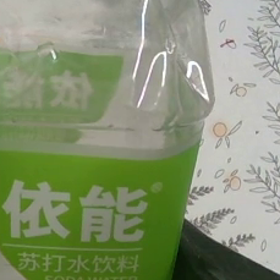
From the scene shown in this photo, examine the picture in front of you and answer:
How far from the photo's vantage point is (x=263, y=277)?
90mm

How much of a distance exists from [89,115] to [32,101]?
0.034 ft

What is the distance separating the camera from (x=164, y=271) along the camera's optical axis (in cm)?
10.2

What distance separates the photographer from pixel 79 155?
8.4 centimetres

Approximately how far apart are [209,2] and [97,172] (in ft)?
0.816

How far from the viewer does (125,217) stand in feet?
0.295

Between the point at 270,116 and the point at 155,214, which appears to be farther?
the point at 270,116

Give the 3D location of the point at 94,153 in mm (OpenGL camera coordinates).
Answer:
(-8, -2, -84)

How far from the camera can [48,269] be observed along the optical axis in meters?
0.092

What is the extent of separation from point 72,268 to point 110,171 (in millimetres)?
22

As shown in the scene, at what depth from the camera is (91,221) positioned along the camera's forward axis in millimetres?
89

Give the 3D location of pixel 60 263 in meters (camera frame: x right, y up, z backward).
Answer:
(-0.015, -0.024, -0.092)

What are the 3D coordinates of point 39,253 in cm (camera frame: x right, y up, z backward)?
(-1.9, -2.2, -9.0)

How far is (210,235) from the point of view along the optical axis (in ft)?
1.004

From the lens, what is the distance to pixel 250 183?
1.008ft

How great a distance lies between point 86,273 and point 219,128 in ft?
0.738

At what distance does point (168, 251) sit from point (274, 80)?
23.0cm

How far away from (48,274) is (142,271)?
0.062 ft

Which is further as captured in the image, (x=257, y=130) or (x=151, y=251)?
(x=257, y=130)

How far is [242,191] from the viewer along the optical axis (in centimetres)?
30.7
